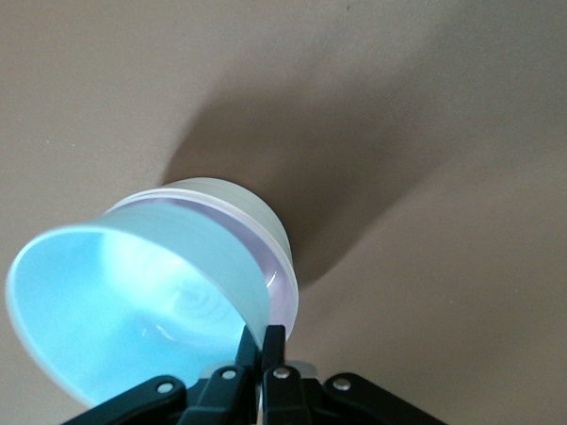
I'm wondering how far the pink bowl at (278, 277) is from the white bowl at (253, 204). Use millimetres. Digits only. 41
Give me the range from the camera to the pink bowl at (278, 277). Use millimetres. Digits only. 187
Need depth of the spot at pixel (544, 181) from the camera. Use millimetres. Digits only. 180
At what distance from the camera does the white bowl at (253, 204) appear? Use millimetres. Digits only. 197
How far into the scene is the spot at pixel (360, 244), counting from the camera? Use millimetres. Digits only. 214
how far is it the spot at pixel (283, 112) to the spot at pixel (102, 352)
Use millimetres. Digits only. 149
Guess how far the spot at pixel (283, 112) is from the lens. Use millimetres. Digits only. 187
